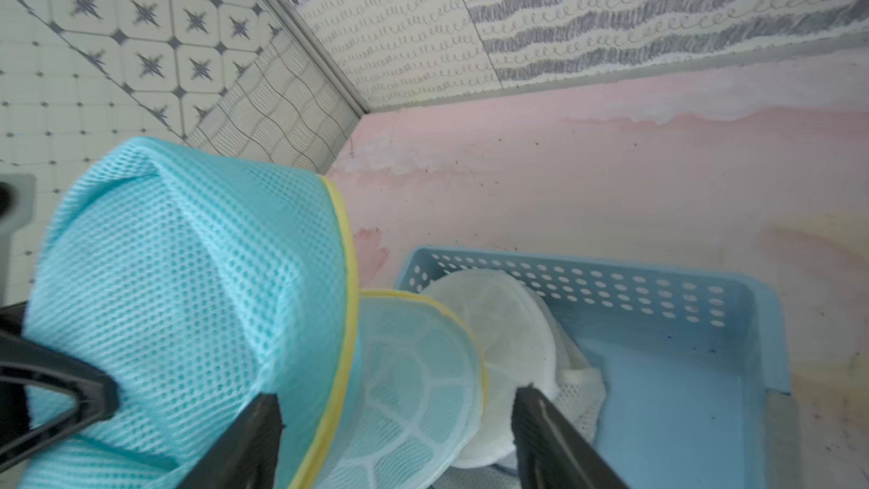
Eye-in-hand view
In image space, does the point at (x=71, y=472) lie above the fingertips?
no
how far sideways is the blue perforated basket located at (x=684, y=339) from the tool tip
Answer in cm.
24.0 to the right
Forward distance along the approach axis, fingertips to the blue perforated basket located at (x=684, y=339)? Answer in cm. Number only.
16.2
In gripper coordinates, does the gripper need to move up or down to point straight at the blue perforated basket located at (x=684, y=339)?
down
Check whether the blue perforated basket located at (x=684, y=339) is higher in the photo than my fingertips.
yes
